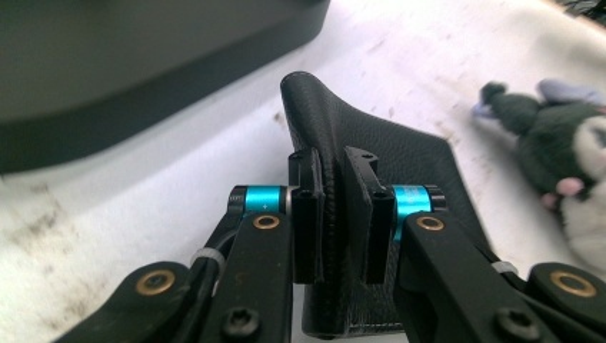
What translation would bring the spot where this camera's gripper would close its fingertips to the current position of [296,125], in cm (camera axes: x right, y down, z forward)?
(-1.2, -2.5, 0.7)

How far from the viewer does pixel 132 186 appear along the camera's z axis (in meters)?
0.137

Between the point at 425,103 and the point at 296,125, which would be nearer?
the point at 296,125

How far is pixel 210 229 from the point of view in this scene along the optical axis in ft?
0.441

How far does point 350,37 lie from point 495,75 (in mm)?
140

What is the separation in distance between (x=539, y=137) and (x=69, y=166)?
0.812ft

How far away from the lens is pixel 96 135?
0.135m

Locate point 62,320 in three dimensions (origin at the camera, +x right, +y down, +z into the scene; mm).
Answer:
(-81, 50, 104)

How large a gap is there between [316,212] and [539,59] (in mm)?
371

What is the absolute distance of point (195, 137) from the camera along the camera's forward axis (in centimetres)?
16.0

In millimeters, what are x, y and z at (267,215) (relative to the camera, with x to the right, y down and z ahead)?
(-9, 11, 77)

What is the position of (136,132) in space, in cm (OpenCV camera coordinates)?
(-8.1, -1.9, 15.1)

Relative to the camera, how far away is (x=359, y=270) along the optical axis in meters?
0.089

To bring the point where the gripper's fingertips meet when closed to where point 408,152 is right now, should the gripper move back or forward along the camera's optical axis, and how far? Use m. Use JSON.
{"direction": "forward", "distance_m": 0.048}

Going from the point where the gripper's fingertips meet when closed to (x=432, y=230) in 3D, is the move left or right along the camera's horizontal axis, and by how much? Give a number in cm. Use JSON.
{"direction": "right", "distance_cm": 2.0}

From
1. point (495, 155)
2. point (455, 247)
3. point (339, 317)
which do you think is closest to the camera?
point (455, 247)

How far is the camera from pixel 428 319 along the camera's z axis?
6.6 centimetres

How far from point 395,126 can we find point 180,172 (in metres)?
0.114

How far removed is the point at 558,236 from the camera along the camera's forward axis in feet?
0.598

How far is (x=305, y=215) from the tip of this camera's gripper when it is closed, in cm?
3.2

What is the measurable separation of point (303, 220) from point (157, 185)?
87 millimetres

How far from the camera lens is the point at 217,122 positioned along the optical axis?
170 mm

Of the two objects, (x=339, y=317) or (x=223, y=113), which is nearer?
(x=339, y=317)

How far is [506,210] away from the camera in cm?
18.5

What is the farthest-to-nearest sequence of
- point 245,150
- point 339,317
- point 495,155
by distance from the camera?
point 495,155 → point 245,150 → point 339,317

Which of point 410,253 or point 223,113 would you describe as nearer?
point 410,253
